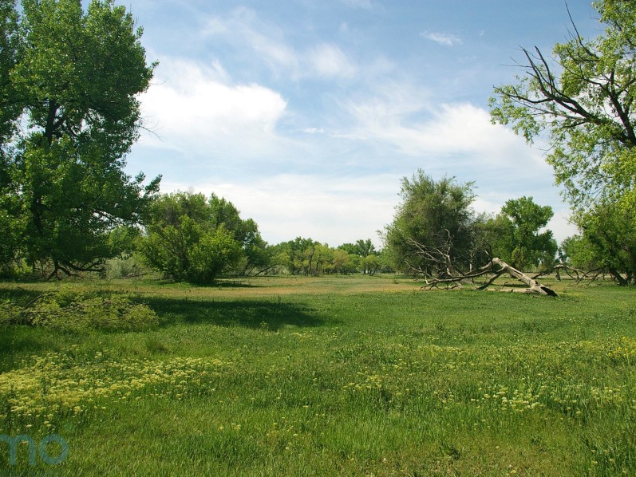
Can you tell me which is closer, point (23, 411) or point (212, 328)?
point (23, 411)

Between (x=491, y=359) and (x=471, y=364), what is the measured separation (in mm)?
1039

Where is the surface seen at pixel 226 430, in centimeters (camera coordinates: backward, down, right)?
(-614, 290, -138)

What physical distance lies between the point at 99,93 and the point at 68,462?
856 inches

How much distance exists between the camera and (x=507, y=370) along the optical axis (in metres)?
9.77

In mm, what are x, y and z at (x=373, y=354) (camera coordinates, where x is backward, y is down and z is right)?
(-11857, 3416, 1651)

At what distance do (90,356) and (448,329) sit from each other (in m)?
13.2

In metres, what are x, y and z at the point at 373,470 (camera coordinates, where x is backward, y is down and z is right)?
(-4.97, 2.86, 0.68)

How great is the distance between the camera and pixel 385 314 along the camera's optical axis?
22.6 m

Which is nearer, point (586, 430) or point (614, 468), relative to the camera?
point (614, 468)

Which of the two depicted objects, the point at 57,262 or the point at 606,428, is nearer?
the point at 606,428

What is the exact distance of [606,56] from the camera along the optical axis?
17084mm

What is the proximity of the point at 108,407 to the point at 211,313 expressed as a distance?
13.9 m

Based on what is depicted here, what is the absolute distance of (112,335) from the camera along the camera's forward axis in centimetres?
1458

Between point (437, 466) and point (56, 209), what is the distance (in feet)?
65.6

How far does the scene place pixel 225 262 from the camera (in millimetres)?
55878

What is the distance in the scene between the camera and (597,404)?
692cm

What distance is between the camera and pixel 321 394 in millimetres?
8054

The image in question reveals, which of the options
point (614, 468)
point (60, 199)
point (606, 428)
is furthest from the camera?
point (60, 199)

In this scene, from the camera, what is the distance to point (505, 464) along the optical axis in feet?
16.4

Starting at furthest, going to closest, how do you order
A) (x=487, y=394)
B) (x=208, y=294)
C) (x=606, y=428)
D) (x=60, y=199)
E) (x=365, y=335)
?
(x=208, y=294), (x=60, y=199), (x=365, y=335), (x=487, y=394), (x=606, y=428)

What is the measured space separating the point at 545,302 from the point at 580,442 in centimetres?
2683

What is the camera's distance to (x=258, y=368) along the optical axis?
10174 millimetres
